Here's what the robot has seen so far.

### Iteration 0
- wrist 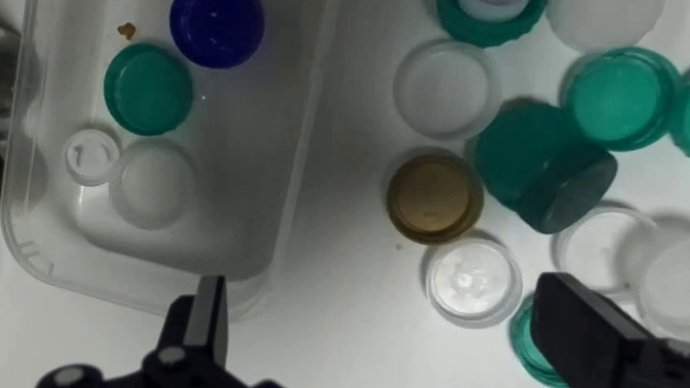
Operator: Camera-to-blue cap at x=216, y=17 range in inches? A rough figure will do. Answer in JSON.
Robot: {"estimate_in": 10}
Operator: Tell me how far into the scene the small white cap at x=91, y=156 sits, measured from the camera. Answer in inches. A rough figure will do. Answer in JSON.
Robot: {"estimate_in": 10}
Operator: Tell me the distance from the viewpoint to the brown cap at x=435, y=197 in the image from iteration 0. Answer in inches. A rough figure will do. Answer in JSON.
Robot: {"estimate_in": 10}
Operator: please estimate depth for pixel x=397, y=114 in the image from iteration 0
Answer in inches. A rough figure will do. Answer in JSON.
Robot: {"estimate_in": 10}

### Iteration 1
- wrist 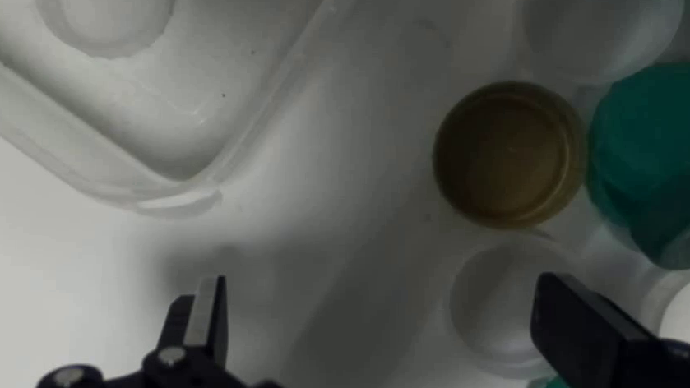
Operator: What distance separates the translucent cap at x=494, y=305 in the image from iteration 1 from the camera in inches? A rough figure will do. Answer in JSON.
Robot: {"estimate_in": 7}
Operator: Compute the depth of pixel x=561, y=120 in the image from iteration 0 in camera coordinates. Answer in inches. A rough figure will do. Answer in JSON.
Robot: {"estimate_in": 9}
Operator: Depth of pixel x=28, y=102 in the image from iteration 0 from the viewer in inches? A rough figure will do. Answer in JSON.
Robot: {"estimate_in": 10}
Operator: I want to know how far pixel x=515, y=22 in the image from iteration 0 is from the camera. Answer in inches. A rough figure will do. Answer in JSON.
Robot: {"estimate_in": 9}
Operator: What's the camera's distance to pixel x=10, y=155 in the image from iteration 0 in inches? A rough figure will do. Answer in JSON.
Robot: {"estimate_in": 9}
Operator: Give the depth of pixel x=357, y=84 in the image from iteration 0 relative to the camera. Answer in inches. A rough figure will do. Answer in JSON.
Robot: {"estimate_in": 10}
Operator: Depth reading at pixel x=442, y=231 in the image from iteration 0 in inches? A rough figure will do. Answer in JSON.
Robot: {"estimate_in": 10}
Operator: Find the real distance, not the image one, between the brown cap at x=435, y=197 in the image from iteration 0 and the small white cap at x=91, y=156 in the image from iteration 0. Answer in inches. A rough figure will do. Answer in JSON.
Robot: {"estimate_in": 6}
